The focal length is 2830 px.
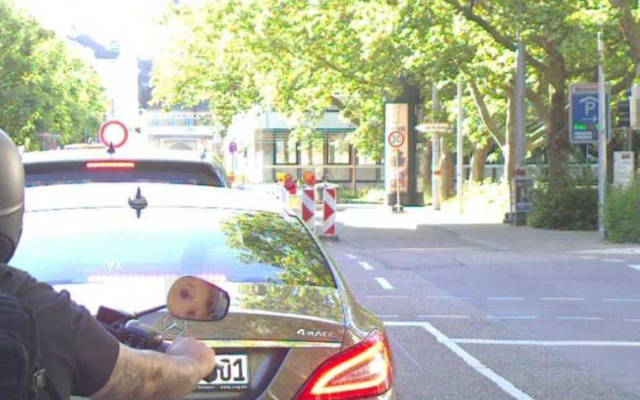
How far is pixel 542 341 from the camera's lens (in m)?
25.1

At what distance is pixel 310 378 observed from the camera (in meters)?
9.79

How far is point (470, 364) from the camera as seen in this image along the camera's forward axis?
2164cm

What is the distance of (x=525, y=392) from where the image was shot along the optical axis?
19341 millimetres
